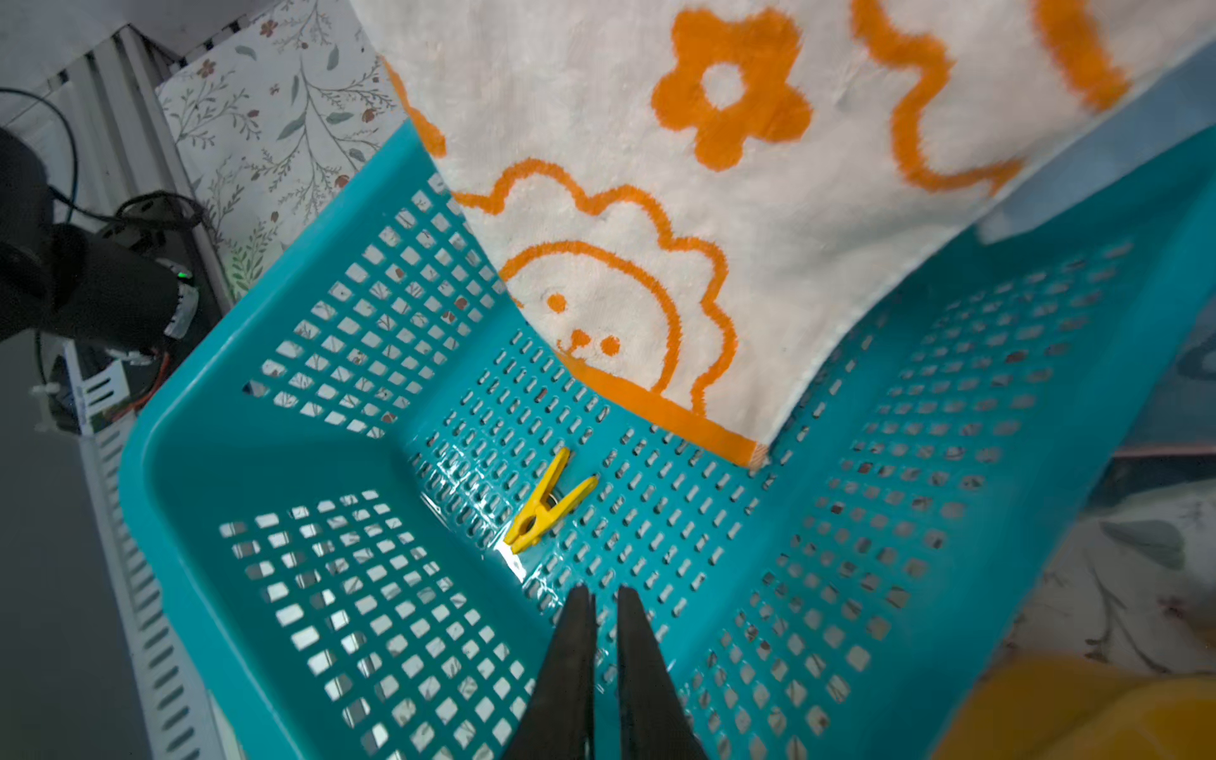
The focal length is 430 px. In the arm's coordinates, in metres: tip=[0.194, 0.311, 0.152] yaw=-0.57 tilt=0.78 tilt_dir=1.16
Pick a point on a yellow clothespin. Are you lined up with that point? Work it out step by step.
Yellow clothespin: at (538, 515)
Where the gripper would land if lowered vertically: (645, 558)
Gap right in the picture ≈ -0.056 m
Gap up in the picture ≈ 0.020 m
Picture right, in the arm's axes = (cos(yaw), sin(yaw)) = (cos(-0.57), sin(-0.57)) = (0.842, -0.540)
Picture up, in the arm's axes = (-sin(yaw), cos(yaw)) = (0.540, 0.842)
Move = gap right * picture right + gap up * picture up = -0.056 * (0.842, -0.540) + 0.020 * (0.540, 0.842) = (-0.036, 0.047) m
Target = tip + move = (0.194, 0.311) + (-0.036, 0.047) = (0.158, 0.358) m
Distance to move = sqrt((-0.036)^2 + 0.047^2) = 0.059 m
Lined up (within 0.02 m)? 0.059 >= 0.02, so no
